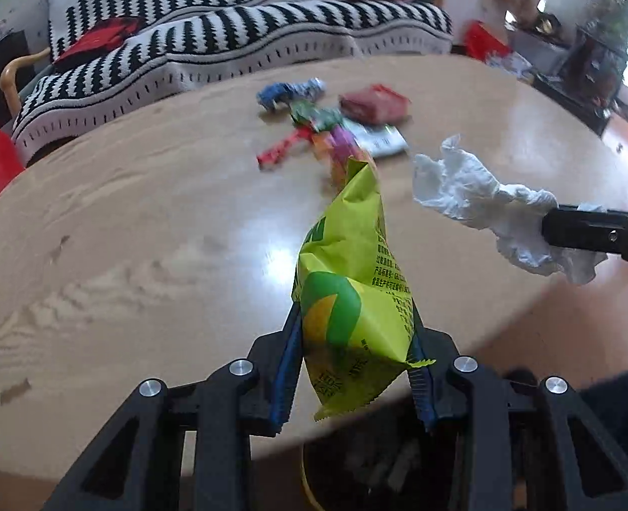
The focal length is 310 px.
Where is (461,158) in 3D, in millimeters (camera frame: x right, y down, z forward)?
(69, -45, 128)

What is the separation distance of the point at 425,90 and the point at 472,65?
0.875 feet

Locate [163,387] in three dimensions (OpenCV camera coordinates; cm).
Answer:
(-4.2, 3.6, 7.1)

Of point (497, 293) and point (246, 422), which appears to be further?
point (497, 293)

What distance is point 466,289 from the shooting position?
22.0 cm

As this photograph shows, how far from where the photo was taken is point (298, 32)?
750 millimetres

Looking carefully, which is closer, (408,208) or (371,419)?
(371,419)

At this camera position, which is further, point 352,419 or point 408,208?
point 408,208

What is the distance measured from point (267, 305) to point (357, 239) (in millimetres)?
138

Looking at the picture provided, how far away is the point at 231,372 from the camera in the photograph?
80 mm

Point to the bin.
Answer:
(373,479)

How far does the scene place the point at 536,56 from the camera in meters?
1.608

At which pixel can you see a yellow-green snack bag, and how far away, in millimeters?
[353, 287], 92 millimeters

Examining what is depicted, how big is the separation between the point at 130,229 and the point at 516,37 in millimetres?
2917

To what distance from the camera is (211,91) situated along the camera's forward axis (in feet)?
1.483

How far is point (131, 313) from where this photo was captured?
22.0 centimetres

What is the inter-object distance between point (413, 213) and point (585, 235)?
0.177m

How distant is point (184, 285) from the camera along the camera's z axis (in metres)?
0.235

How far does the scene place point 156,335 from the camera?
0.686ft
